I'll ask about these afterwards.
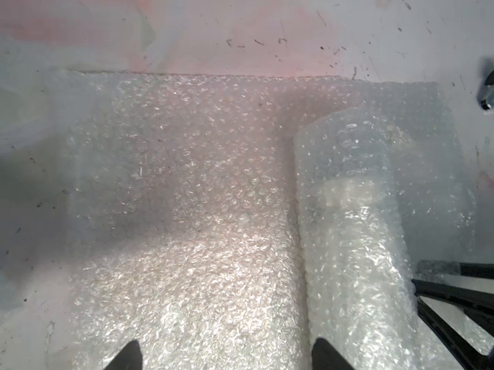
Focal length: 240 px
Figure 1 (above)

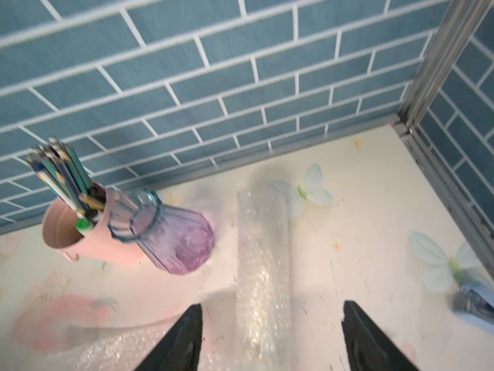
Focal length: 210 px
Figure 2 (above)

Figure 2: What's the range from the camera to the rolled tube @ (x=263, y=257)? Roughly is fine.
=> 0.27 meters
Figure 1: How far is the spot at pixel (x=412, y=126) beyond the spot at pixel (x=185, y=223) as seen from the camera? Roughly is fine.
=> 0.09 meters
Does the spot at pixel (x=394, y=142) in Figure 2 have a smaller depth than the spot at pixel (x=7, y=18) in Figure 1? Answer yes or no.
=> no
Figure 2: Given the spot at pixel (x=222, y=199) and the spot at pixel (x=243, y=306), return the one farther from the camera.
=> the spot at pixel (x=222, y=199)
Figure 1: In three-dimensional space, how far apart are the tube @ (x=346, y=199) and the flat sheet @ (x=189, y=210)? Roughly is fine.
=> 0.13 meters
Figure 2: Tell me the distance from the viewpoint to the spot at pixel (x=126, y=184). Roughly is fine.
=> 0.48 meters
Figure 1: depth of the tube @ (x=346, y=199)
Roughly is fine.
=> 0.20 meters
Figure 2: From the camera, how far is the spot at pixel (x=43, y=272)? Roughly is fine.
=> 0.42 meters
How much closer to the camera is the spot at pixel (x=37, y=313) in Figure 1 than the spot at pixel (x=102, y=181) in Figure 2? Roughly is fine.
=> 0.31 meters
